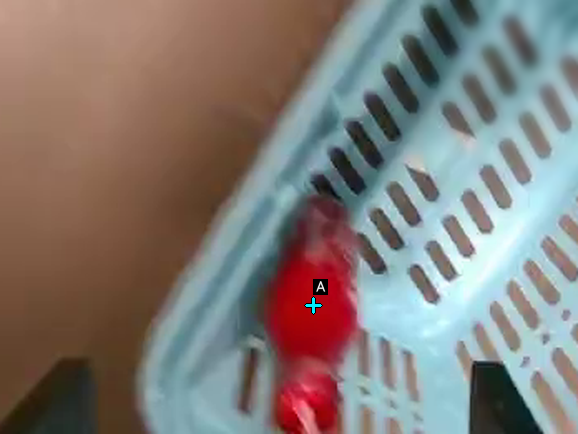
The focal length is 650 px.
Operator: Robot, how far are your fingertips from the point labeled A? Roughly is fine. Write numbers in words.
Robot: Seventeen centimetres
